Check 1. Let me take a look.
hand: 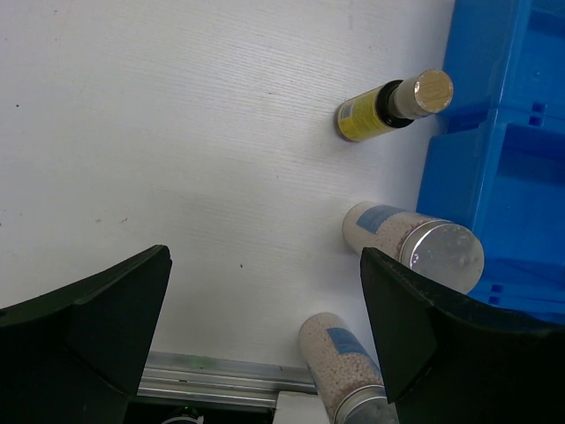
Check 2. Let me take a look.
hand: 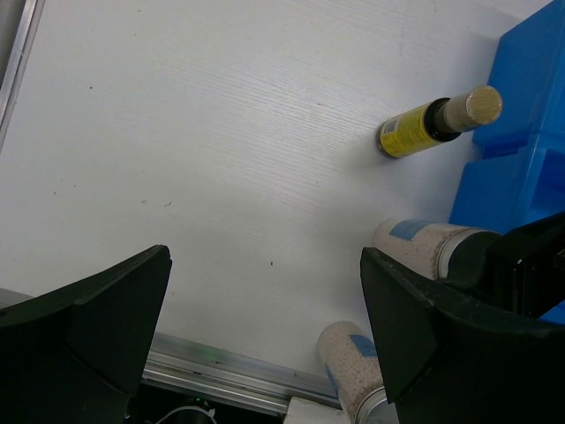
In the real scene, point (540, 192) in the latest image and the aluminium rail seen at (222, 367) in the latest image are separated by 42.5 cm, point to point.
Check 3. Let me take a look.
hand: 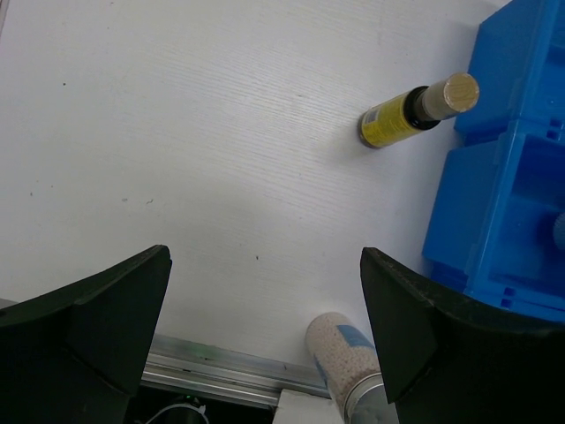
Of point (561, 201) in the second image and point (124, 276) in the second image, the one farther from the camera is point (561, 201) in the second image.
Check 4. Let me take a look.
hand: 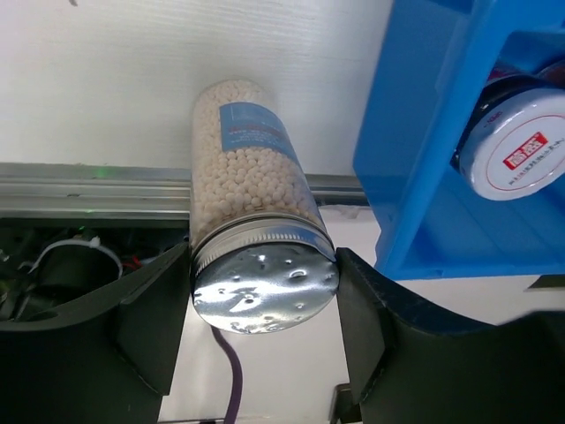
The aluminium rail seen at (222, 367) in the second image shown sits 40.1 cm from the camera.
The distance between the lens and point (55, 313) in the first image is 7.6 cm.
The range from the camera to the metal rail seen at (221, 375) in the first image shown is 40.0 cm.
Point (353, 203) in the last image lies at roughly 31.2 cm from the camera.
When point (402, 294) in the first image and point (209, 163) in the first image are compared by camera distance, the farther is point (209, 163) in the first image.
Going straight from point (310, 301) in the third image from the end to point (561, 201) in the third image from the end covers 31.9 cm.
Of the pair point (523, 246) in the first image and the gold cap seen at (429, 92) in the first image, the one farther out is point (523, 246) in the first image.
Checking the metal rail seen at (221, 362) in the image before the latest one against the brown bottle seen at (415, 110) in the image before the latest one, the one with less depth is the brown bottle.
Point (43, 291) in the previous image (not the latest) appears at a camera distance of 36.4 cm.
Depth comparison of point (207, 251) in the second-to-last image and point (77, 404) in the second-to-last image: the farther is point (207, 251) in the second-to-last image.
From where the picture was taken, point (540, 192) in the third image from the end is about 40.2 cm away.
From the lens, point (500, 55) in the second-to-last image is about 33.8 cm away.
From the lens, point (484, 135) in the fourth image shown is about 17.0 cm away.
